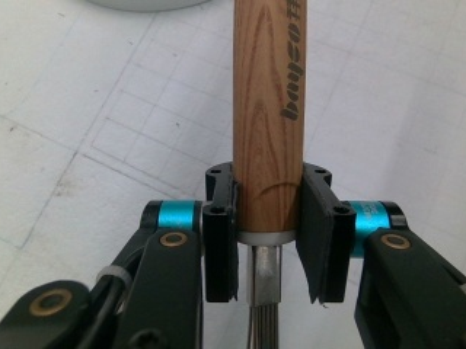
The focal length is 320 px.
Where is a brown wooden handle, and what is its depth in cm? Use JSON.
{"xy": [270, 19], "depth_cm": 8.5}
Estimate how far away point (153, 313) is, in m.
0.050
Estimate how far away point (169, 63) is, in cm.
19.9
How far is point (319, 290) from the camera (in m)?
0.079
